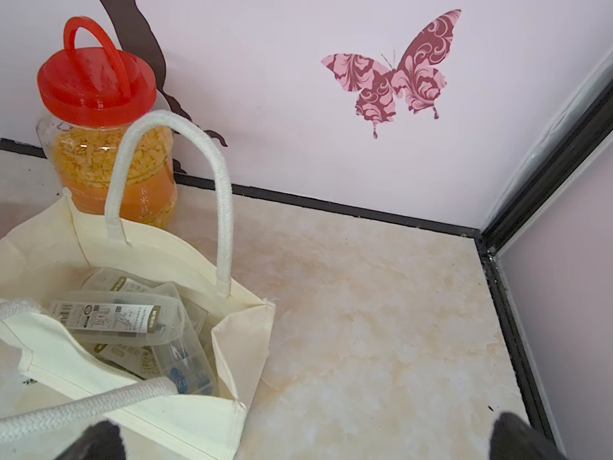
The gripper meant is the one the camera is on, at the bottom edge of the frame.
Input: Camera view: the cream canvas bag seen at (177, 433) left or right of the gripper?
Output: I'd say left.
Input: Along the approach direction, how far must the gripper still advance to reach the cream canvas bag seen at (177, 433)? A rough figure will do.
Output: 17 centimetres from the fingertips.
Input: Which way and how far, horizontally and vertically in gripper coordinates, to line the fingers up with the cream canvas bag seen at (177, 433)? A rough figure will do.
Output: It's 12 centimetres left and 23 centimetres down.
